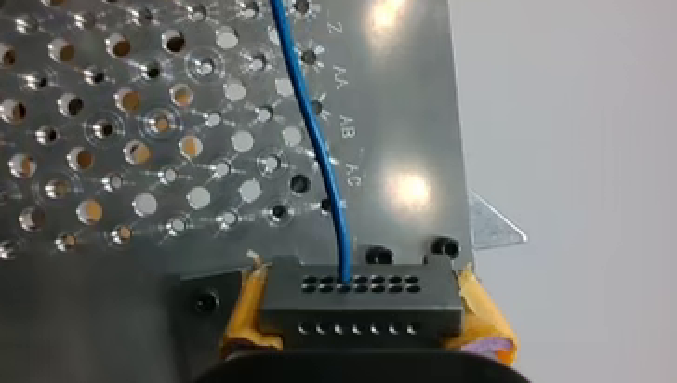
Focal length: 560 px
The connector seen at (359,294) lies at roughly 11 centimetres from the camera.
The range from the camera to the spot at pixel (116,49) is 21 centimetres.
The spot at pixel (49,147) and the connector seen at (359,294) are 15 centimetres apart.
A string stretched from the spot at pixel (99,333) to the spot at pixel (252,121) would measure 10 centimetres.
